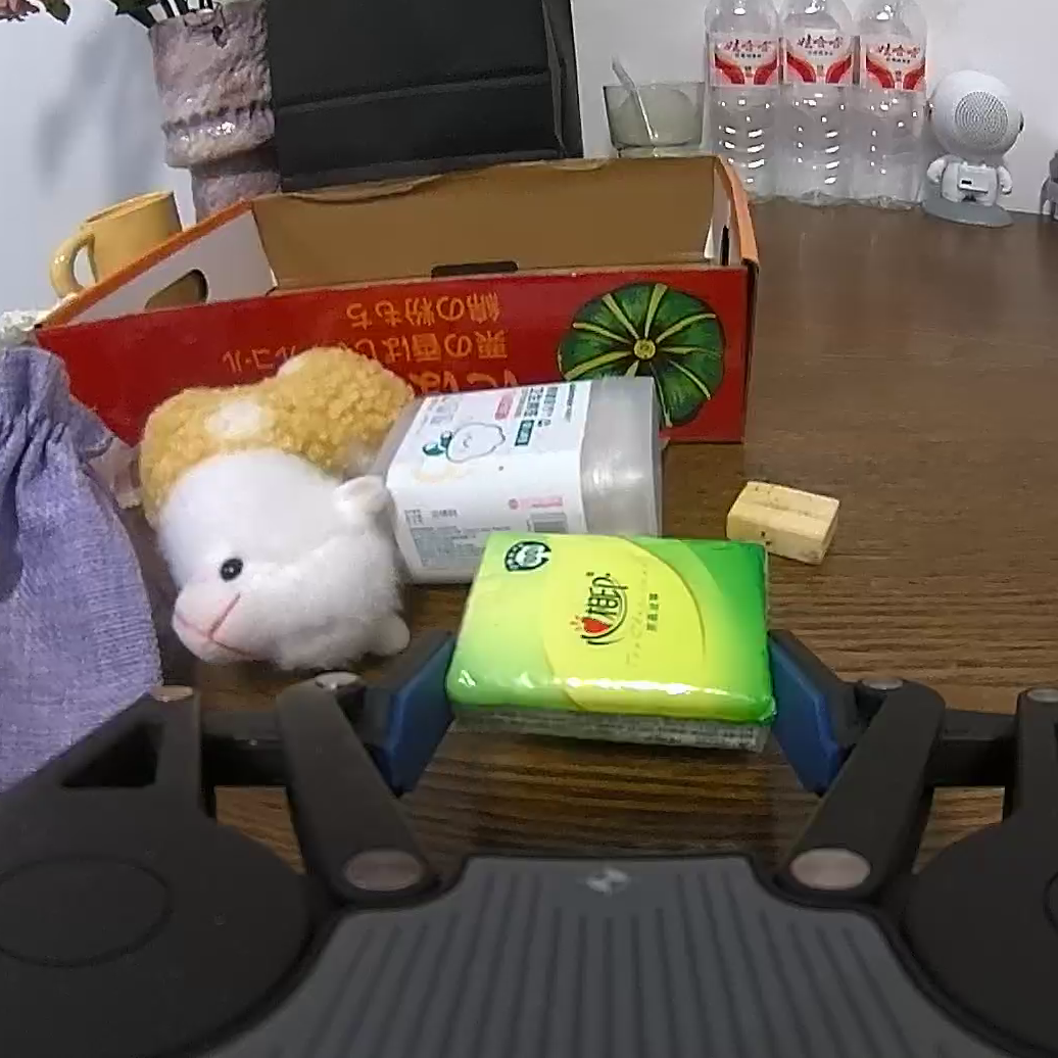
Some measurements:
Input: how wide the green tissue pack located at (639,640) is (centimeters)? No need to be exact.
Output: 6
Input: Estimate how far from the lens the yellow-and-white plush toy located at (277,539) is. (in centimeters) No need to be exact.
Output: 18
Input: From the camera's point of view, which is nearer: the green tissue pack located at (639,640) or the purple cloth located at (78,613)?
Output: green tissue pack
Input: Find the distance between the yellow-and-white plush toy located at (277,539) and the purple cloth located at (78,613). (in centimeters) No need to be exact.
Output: 7
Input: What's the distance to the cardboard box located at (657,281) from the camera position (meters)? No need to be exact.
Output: 0.25
